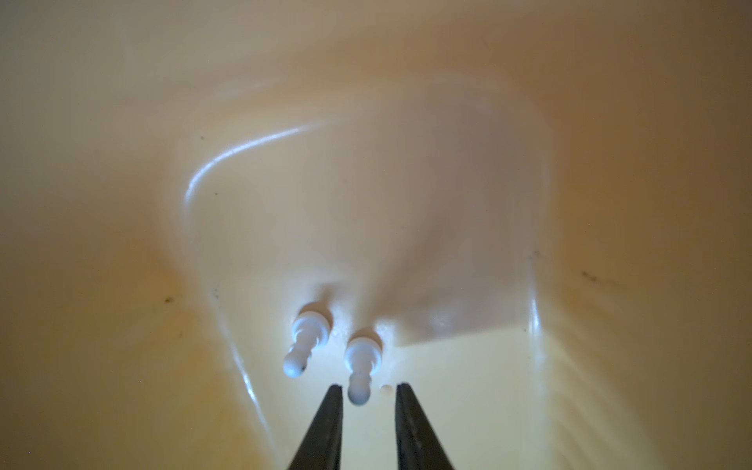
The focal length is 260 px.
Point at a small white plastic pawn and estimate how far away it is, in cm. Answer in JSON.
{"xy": [311, 328], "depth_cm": 10.5}
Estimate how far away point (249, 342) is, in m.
0.115
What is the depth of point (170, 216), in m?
0.096
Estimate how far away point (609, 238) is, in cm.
7.2
